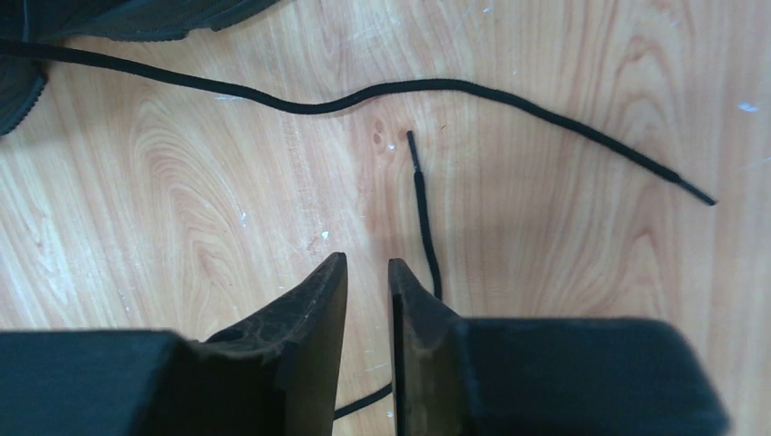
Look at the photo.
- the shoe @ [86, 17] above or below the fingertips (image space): above
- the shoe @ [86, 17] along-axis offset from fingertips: 4.6 centimeters
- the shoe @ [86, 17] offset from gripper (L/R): 8.9 centimeters to the left
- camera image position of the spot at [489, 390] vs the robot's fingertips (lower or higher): lower
